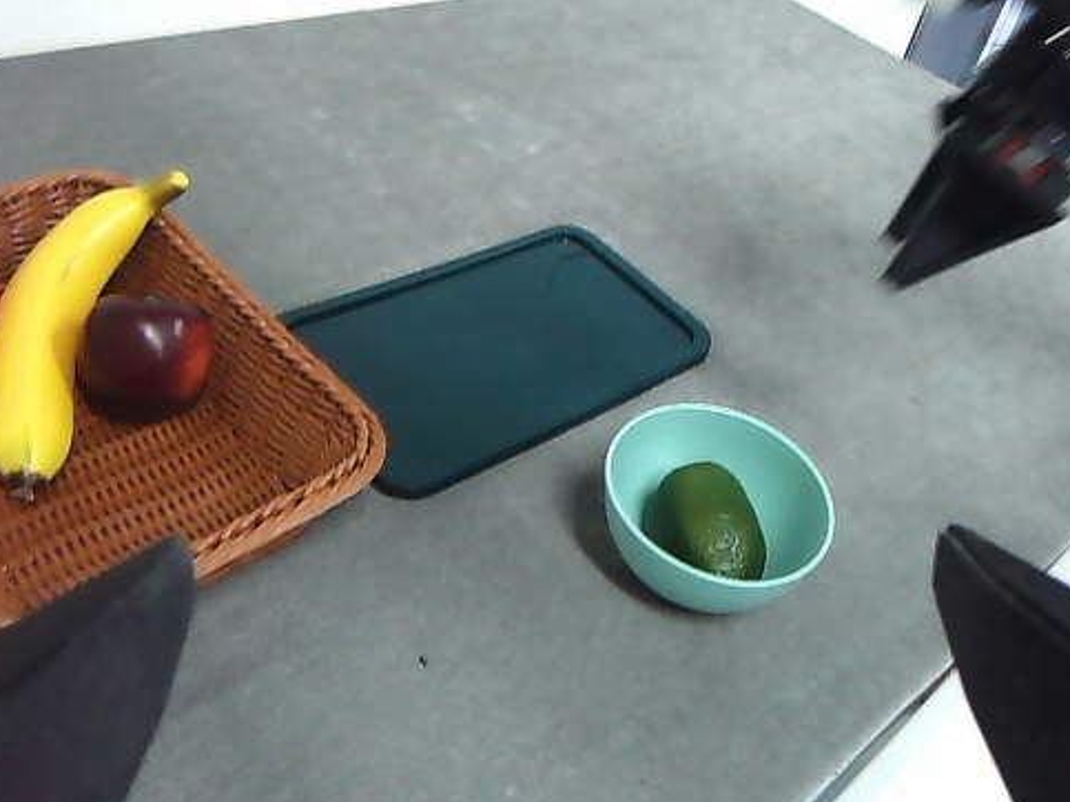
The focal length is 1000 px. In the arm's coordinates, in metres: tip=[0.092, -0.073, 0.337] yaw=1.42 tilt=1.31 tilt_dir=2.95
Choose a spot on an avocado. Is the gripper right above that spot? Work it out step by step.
Avocado: pixel (707, 523)
Spot straight below the gripper: below the image
Error right in the image ≈ 0.116 m
Error up in the image ≈ 0.271 m
Image right, in the arm's axes = (cos(yaw), sin(yaw)) = (cos(1.42), sin(1.42)) = (0.150, 0.989)
Image up, in the arm's axes = (-sin(yaw), cos(yaw)) = (-0.989, 0.150)
Move = error right × image right + error up × image up = 0.116 × (0.150, 0.989) + 0.271 × (-0.989, 0.150) = (-0.251, 0.155) m
Goal = tip + move = (0.092, -0.073) + (-0.251, 0.155) = (-0.159, 0.082) m
Length of the move = √((-0.251)² + 0.155²) = 0.295 m
Lined up (within 0.02 m)? 0.295 ≥ 0.02, so no
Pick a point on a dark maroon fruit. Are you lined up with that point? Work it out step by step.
Dark maroon fruit: pixel (145, 353)
Spot straight below the gripper: below the image
Error right in the image ≈ -0.173 m
Error up in the image ≈ 0.314 m
Image right, in the arm's axes = (cos(yaw), sin(yaw)) = (cos(1.42), sin(1.42)) = (0.150, 0.989)
Image up, in the arm's axes = (-sin(yaw), cos(yaw)) = (-0.989, 0.150)
Move = error right × image right + error up × image up = -0.173 × (0.150, 0.989) + 0.314 × (-0.989, 0.150) = (-0.336, -0.124) m
Goal = tip + move = (0.092, -0.073) + (-0.336, -0.124) = (-0.244, -0.197) m
Length of the move = √((-0.336)² + (-0.124)²) = 0.358 m
Lined up (within 0.02 m)? 0.358 ≥ 0.02, so no
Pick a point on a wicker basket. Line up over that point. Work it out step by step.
Wicker basket: pixel (266, 453)
Spot straight below the gripper: below the image
Error right in the image ≈ -0.112 m
Error up in the image ≈ 0.305 m
Image right, in the arm's axes = (cos(yaw), sin(yaw)) = (cos(1.42), sin(1.42)) = (0.150, 0.989)
Image up, in the arm's axes = (-sin(yaw), cos(yaw)) = (-0.989, 0.150)
Move = error right × image right + error up × image up = -0.112 × (0.150, 0.989) + 0.305 × (-0.989, 0.150) = (-0.318, -0.065) m
Goal = tip + move = (0.092, -0.073) + (-0.318, -0.065) = (-0.226, -0.138) m
Length of the move = √((-0.318)² + (-0.065)²) = 0.325 m
Lined up to begin with (within 0.02 m)? 0.325 ≥ 0.02, so no
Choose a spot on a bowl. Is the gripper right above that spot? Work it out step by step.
Bowl: pixel (789, 475)
Spot straight below the gripper: below the image
Error right in the image ≈ 0.167 m
Error up in the image ≈ 0.316 m
Image right, in the arm's axes = (cos(yaw), sin(yaw)) = (cos(1.42), sin(1.42)) = (0.150, 0.989)
Image up, in the arm's axes = (-sin(yaw), cos(yaw)) = (-0.989, 0.150)
Move = error right × image right + error up × image up = 0.167 × (0.150, 0.989) + 0.316 × (-0.989, 0.150) = (-0.287, 0.213) m
Goal = tip + move = (0.092, -0.073) + (-0.287, 0.213) = (-0.195, 0.140) m
Length of the move = √((-0.287)² + 0.213²) = 0.357 m
Lined up (within 0.02 m)? 0.357 ≥ 0.02, so no
